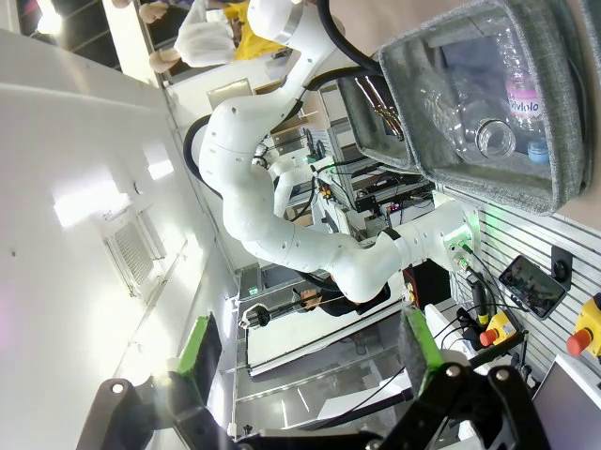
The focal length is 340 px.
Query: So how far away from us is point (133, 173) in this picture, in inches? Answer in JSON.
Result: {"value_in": 128.3}
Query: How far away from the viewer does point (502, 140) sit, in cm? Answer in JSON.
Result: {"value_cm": 39.4}
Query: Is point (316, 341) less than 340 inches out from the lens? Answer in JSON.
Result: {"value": true}
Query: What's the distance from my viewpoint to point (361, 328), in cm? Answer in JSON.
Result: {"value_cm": 354.9}
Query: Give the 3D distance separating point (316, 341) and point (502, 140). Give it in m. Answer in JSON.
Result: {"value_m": 3.481}
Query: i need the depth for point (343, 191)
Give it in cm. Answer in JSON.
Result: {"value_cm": 217.4}
